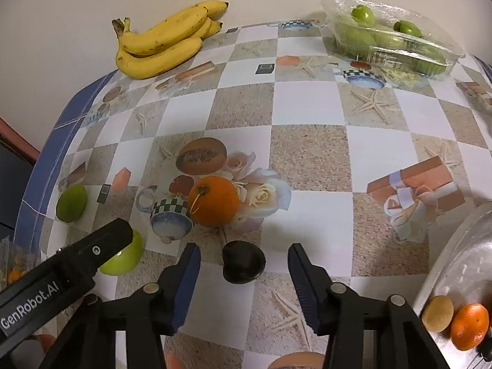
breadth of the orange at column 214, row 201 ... 3.5 cm
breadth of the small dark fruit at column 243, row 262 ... 2.8 cm
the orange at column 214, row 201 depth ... 13.8 cm
